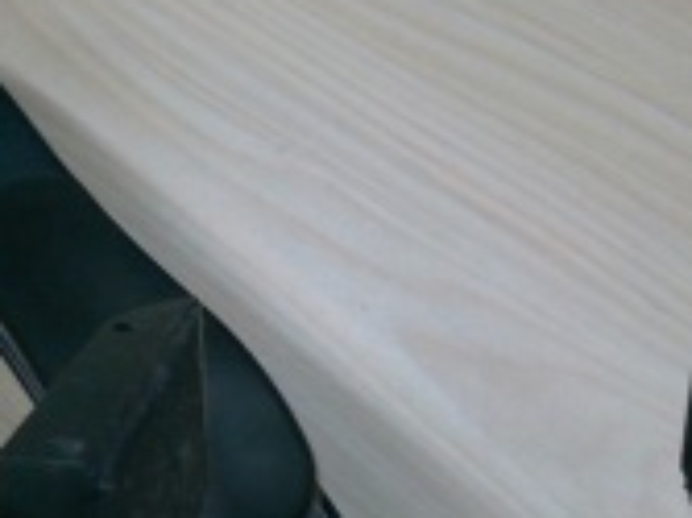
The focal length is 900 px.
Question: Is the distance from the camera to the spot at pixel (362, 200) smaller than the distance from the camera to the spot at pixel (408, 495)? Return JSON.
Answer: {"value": false}

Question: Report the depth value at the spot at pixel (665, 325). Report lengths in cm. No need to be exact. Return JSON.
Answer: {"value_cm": 27}

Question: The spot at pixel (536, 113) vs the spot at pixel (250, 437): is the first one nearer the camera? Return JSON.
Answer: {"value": false}

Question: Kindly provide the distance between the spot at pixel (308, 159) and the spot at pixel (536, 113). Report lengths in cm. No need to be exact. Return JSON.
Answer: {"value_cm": 8}

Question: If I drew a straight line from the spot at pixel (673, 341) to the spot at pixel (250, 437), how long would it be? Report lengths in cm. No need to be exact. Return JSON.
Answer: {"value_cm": 14}

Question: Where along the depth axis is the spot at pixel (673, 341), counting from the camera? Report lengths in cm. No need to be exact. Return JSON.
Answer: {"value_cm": 26}

